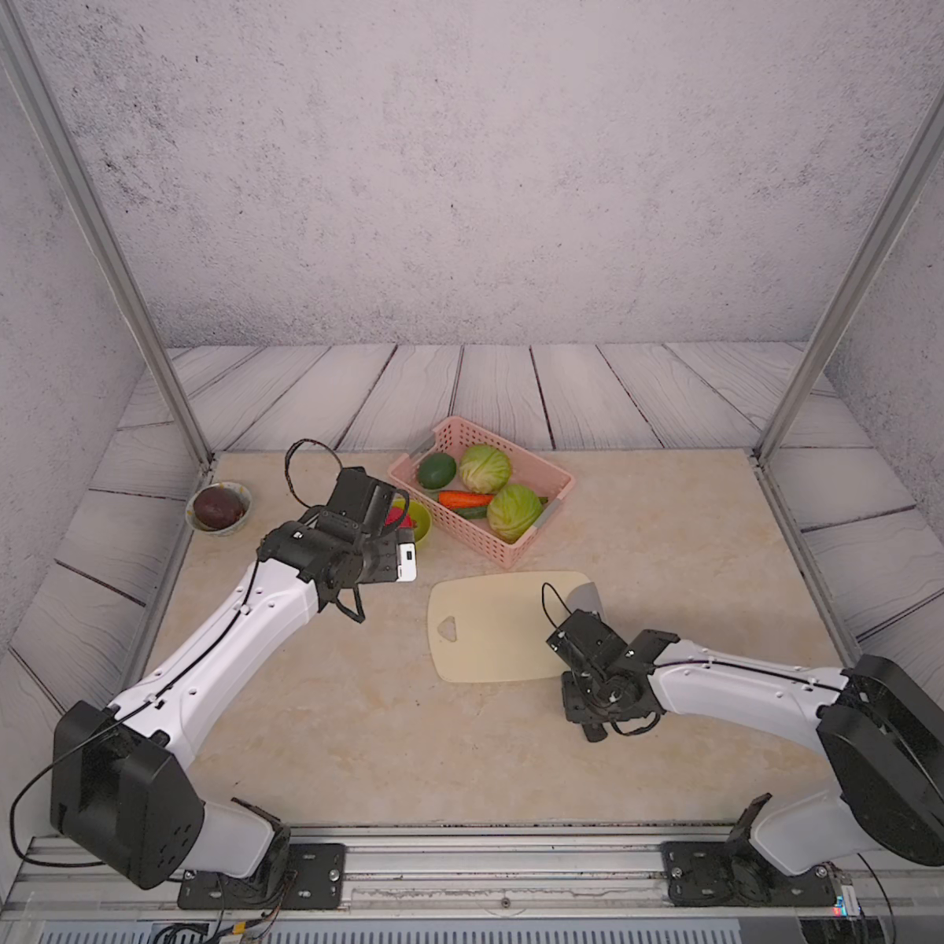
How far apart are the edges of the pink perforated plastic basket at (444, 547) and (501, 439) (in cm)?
24.3
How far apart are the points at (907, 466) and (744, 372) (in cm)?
32.9
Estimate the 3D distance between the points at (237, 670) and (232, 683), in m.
0.011
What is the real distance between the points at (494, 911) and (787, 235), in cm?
104.8
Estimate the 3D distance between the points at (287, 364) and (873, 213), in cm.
98.9
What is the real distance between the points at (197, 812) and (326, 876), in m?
0.374
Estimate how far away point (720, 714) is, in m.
0.566
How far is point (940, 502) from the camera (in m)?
0.832
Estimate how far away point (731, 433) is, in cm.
124.0
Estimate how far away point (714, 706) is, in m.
0.566
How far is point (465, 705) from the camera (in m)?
0.896
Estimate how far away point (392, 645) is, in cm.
95.9
